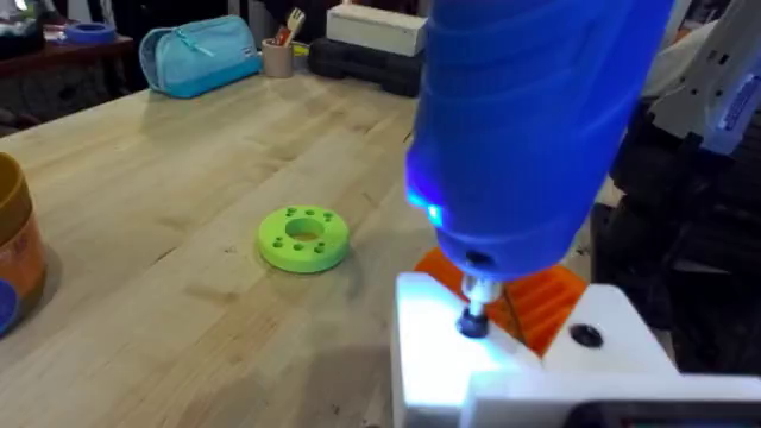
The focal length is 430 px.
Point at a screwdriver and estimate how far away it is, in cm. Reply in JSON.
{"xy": [522, 131], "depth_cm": 8.1}
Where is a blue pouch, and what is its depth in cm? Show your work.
Position in the image: (200, 54)
Edges: (142, 69), (256, 47)
Span in pixels = sqrt((256 - 142)^2 + (69 - 47)^2) = 116 px
True span ≈ 20.9 cm
Depth = focal length * true span / span in pixels = 430 * 20.9 / 116 = 77.5 cm
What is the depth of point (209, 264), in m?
0.40
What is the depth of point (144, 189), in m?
0.49
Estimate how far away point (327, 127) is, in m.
0.68
